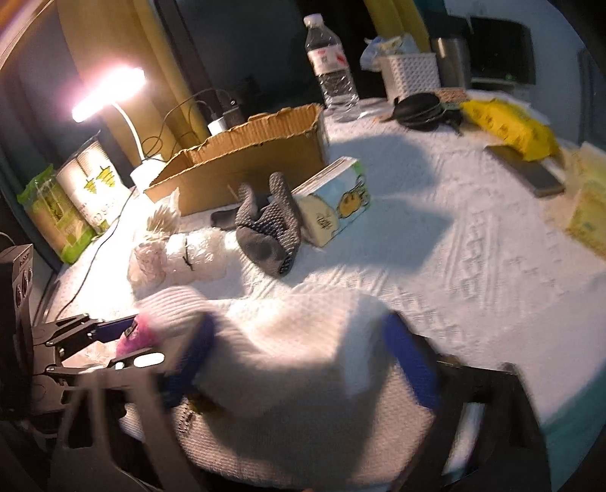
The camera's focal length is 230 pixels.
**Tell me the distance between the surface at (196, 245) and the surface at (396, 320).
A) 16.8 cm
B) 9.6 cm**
A

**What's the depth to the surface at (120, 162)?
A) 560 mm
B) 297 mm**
A

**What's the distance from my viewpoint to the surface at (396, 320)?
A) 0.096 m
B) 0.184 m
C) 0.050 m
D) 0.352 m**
A

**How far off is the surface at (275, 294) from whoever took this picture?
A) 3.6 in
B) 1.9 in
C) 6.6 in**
C

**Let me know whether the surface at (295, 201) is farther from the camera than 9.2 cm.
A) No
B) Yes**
B

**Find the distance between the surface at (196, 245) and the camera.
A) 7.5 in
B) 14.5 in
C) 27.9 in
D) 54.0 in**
A

